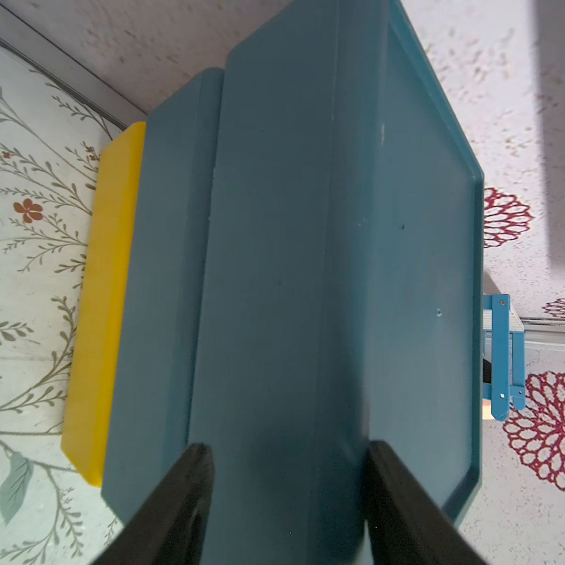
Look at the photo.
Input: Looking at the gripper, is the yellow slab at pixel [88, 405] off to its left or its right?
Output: Going by the photo, left.
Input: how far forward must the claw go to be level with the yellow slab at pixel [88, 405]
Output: Roughly 2.7 inches ahead of the tips.
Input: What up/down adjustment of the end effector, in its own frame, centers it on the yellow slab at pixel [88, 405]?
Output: Go 2.1 inches down.
